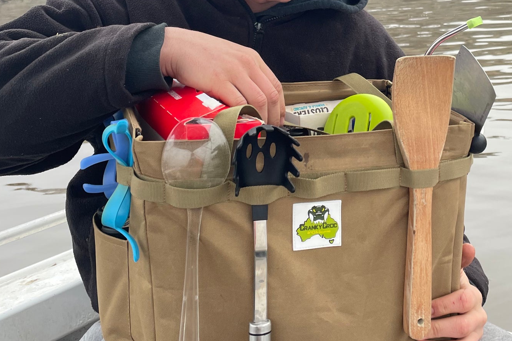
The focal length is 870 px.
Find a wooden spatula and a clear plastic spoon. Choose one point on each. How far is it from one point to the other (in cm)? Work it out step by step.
Wooden spatula: at (420, 153), depth ≈ 96.2 cm
Clear plastic spoon: at (191, 171), depth ≈ 88.1 cm
Difference in the image plane ≈ 24.0 cm
Depth difference = 96.2 - 88.1 = 8.1 cm
Straight-line distance = √(difference in the image plane² + depth difference²) = √(24.0² + 8.1²) = 25.3 cm
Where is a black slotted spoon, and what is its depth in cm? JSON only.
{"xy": [261, 170], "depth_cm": 88.8}
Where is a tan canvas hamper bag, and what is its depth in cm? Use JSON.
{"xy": [303, 286], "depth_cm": 94.3}
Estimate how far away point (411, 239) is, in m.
0.98
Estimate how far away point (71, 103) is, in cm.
104.2
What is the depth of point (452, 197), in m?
1.01
